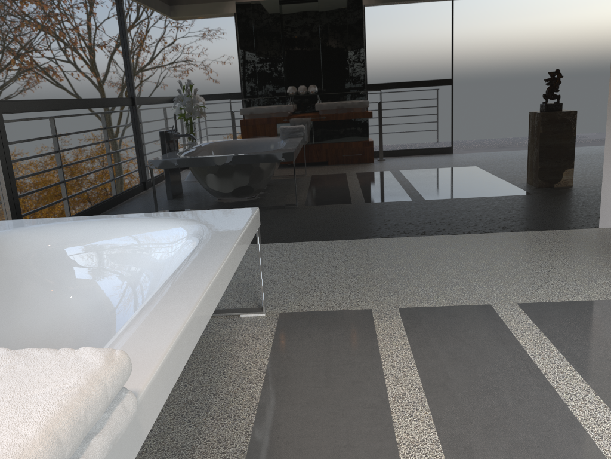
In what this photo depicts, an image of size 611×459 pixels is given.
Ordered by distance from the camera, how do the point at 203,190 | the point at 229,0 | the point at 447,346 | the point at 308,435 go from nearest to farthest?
the point at 308,435
the point at 447,346
the point at 229,0
the point at 203,190

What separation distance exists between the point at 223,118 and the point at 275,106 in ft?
1.16

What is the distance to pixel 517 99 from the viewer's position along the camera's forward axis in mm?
3382

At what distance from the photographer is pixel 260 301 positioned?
2651mm

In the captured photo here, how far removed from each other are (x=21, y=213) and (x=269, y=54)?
2064 mm

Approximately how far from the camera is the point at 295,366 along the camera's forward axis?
199 cm

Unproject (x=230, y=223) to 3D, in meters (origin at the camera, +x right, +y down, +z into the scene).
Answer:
(-0.30, 0.00, 2.14)

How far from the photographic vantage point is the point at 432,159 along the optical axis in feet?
11.5

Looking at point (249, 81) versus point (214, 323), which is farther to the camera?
point (249, 81)

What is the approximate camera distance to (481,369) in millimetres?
1890

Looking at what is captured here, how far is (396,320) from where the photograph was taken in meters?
2.34

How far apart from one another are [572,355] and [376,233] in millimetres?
1810

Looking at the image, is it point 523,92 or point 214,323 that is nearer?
point 214,323

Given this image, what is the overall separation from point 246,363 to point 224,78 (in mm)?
2053

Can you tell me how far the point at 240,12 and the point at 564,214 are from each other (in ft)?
8.21

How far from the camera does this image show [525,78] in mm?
3348

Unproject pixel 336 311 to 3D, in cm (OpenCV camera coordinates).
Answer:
(14, 41, 248)

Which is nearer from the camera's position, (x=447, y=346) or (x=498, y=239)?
(x=447, y=346)

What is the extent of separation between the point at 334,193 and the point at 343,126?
0.45m

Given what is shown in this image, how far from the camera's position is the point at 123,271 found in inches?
90.2

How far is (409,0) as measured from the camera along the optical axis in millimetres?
3271

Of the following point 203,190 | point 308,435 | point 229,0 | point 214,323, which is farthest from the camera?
point 203,190

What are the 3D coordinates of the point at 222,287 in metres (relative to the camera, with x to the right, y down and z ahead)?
(-0.25, 0.19, 1.59)
